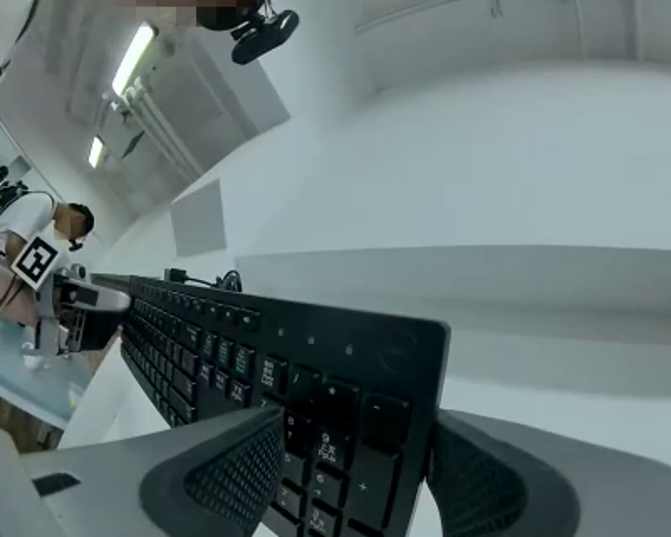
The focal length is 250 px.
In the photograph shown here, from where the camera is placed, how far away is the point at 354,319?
0.325 feet

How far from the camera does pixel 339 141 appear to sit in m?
1.01

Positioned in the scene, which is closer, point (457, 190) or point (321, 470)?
point (321, 470)

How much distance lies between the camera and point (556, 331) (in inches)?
13.11

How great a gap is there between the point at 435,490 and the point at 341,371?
6.6cm

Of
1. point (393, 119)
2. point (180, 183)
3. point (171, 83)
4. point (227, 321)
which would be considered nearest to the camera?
point (227, 321)

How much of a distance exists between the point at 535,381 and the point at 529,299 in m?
0.14

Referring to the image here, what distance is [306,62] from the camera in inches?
41.93

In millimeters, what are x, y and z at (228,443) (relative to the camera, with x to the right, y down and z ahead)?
(-36, 57, 70)

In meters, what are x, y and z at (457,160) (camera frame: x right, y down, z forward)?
(0.276, -0.254, 0.525)

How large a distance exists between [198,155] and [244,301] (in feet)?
10.84

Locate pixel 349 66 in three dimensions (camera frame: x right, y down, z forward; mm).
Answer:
(67, -1260, 1359)

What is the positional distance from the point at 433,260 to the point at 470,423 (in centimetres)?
35.9

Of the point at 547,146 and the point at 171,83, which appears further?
the point at 171,83

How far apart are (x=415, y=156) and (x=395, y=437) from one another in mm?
672

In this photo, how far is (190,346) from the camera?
145mm

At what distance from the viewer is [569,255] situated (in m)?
0.28

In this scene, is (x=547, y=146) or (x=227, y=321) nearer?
(x=227, y=321)

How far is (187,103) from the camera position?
220.6 cm

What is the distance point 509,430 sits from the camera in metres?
0.06

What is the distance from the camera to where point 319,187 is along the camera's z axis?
753 mm

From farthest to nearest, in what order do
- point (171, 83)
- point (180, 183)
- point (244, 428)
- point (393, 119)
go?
point (180, 183), point (171, 83), point (393, 119), point (244, 428)

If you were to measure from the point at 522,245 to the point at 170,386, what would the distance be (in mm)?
427
